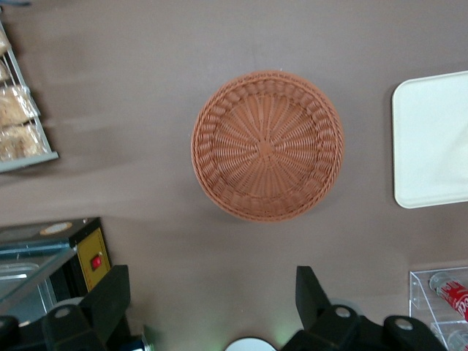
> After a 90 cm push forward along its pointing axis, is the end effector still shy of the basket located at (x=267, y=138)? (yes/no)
No
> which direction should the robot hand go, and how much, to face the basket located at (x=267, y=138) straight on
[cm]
Translate 7.8 cm to the right and 6.5 cm up.
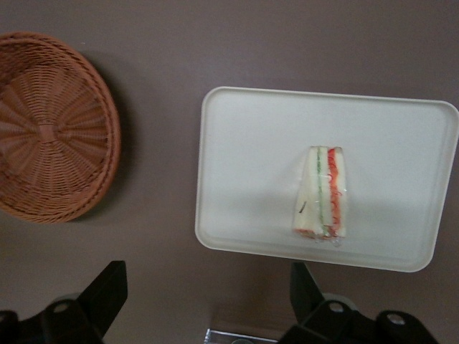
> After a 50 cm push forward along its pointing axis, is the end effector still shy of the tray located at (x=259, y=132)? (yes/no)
No
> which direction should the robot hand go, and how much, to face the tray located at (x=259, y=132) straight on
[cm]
Translate 5.8 cm to the right and 7.3 cm up.
